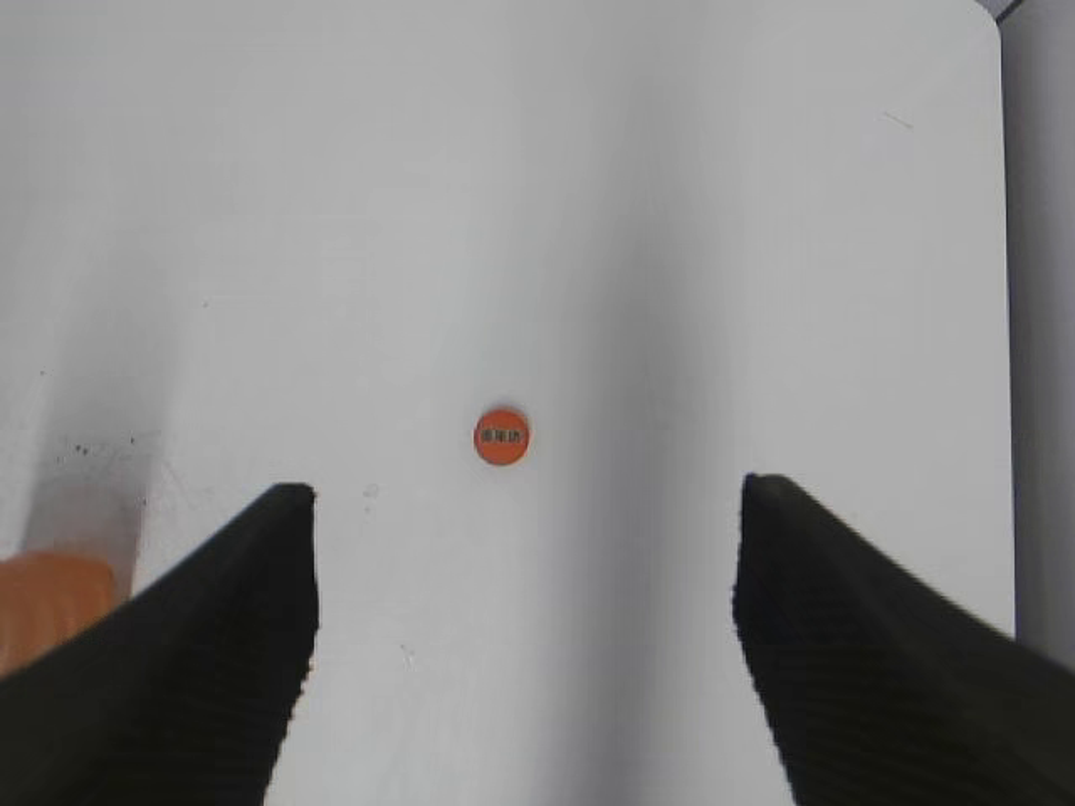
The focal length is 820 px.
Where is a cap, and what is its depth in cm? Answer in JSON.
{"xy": [501, 439], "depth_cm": 43.3}
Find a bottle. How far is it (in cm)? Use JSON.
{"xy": [52, 586], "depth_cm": 37.3}
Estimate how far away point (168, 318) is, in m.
0.44
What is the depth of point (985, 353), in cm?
44.7
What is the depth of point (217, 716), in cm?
8.5
